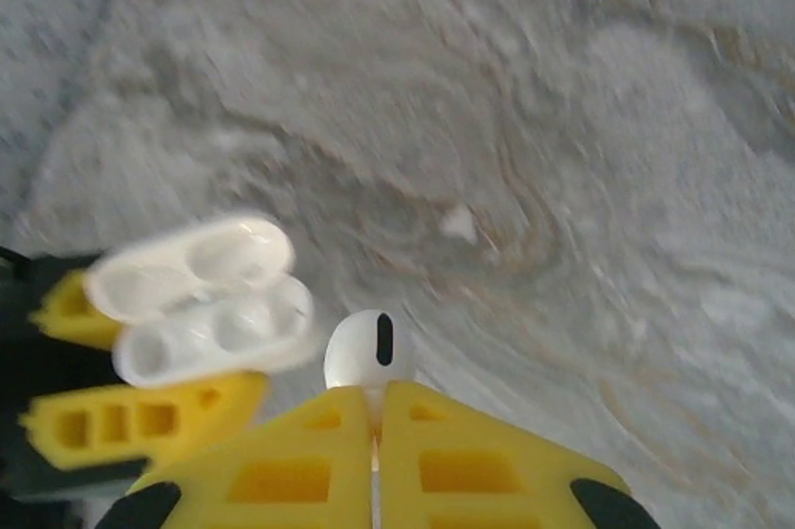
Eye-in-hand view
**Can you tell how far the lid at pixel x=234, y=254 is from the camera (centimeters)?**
17.1 cm

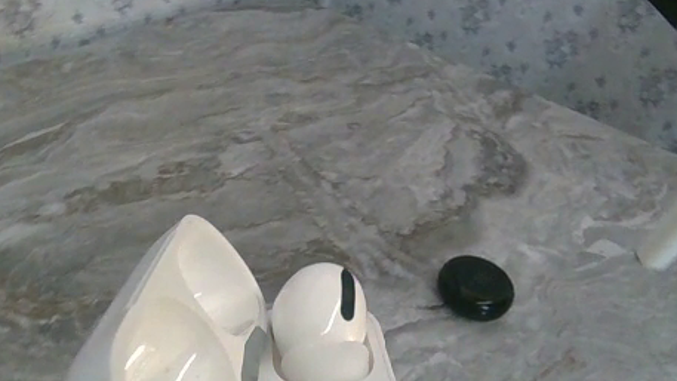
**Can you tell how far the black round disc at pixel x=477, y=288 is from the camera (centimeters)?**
36.3 cm

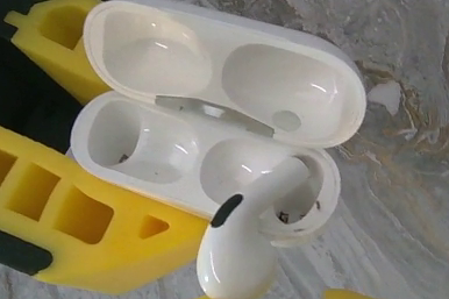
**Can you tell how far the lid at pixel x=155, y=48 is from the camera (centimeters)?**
9.5 cm

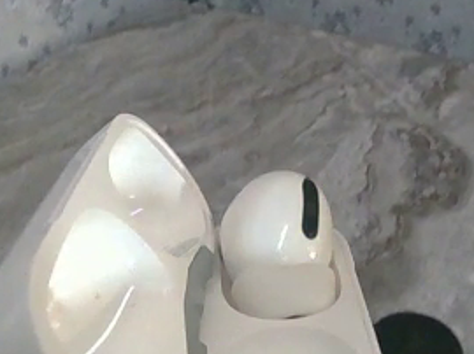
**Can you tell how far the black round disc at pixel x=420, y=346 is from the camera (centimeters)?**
34.4 cm

